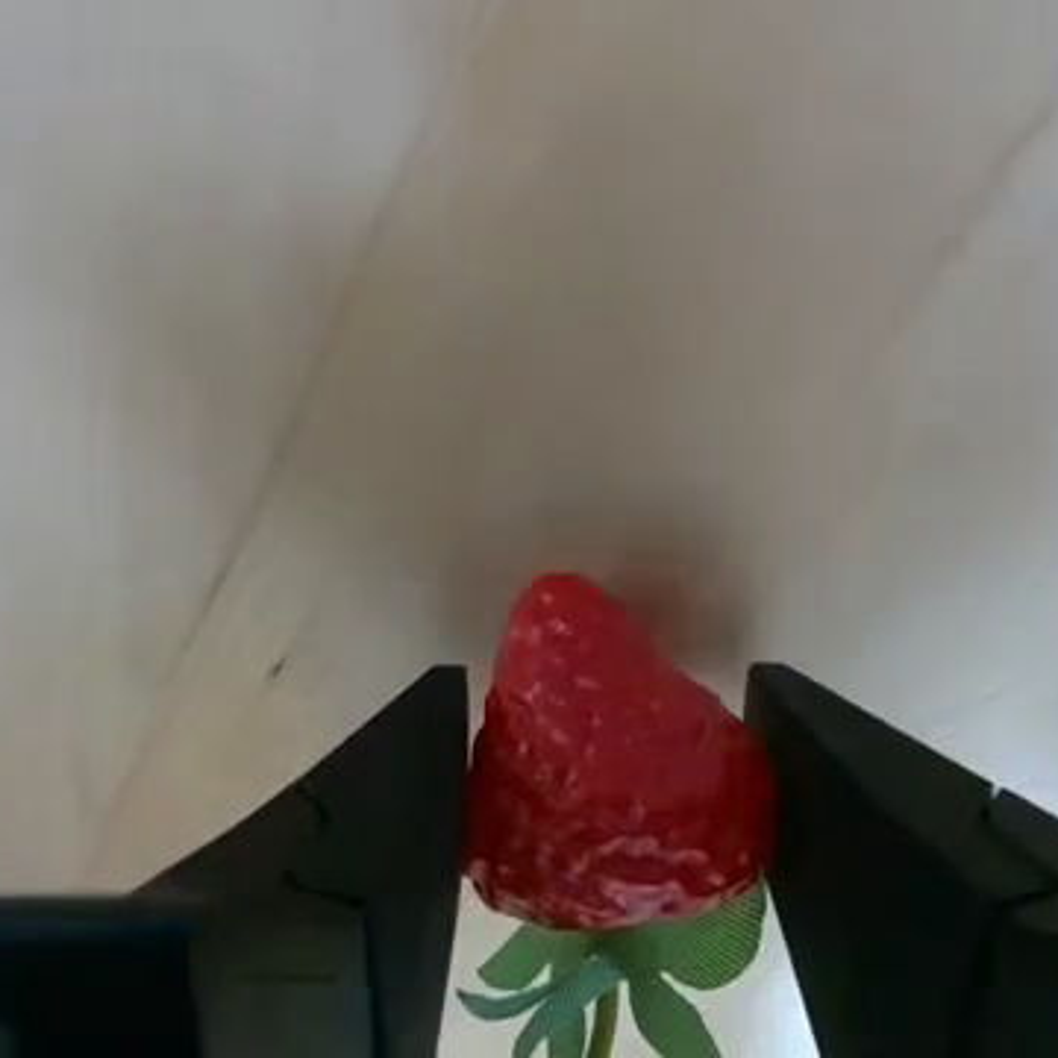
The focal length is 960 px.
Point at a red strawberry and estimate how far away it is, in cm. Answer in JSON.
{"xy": [618, 789], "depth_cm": 8.1}
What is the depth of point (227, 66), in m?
0.078
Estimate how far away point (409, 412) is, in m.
0.093
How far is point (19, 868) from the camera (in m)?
0.121
